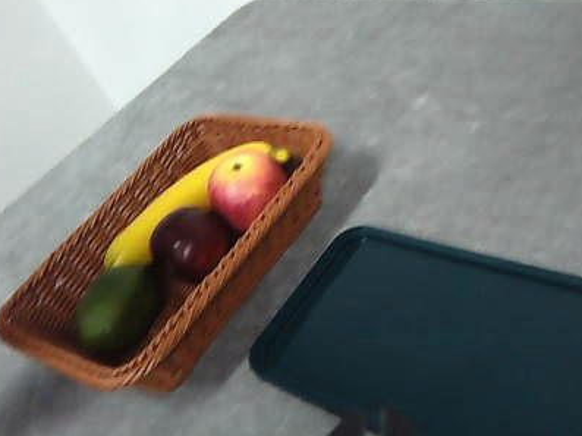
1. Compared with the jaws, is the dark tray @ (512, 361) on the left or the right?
right
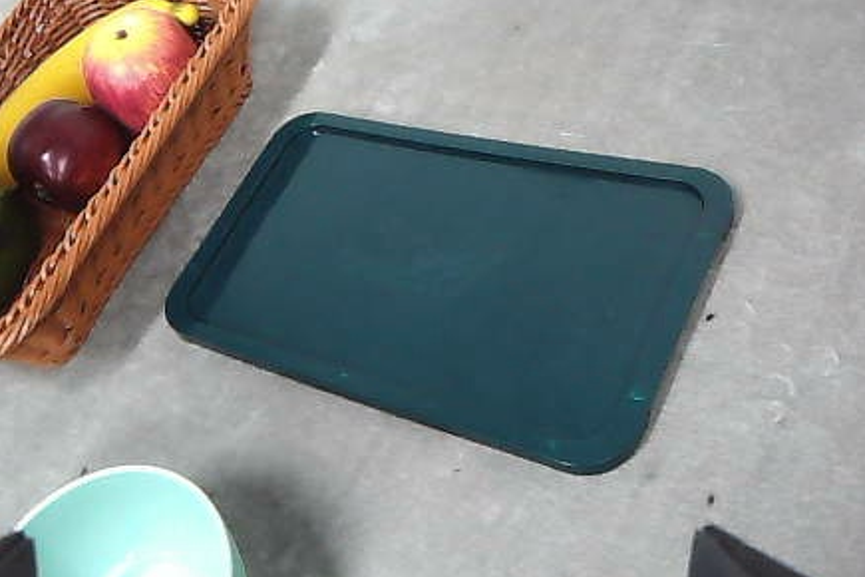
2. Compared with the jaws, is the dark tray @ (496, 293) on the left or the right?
right
